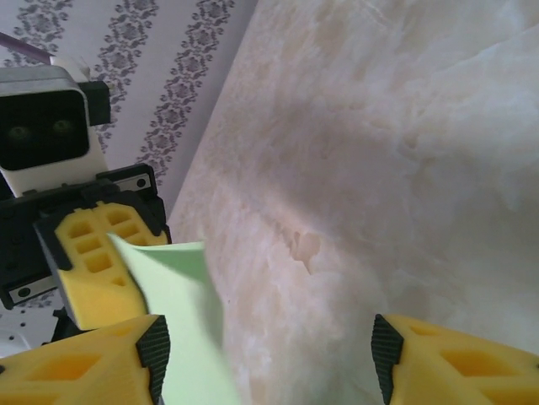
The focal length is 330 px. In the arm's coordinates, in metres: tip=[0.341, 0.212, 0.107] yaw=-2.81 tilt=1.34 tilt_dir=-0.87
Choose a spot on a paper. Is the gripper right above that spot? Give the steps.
Paper: pixel (171, 276)
Going straight down, the gripper lands at: (467, 372)
Gap right in the image ≈ -0.027 m
Gap up in the image ≈ 0.022 m
Image right, in the arm's axes = (cos(yaw), sin(yaw)) = (cos(-2.81), sin(-2.81)) = (-0.946, -0.326)
Image up, in the arm's axes = (-sin(yaw), cos(yaw)) = (0.326, -0.946)
Move = gap right * image right + gap up * image up = -0.027 * (-0.946, -0.326) + 0.022 * (0.326, -0.946) = (0.033, -0.012) m
New position = tip + move = (0.341, 0.212) + (0.033, -0.012) = (0.374, 0.200) m
Length of the move = sqrt(0.033^2 + (-0.012)^2) = 0.035 m
Lined up (within 0.02 m)? 0.035 >= 0.02, so no
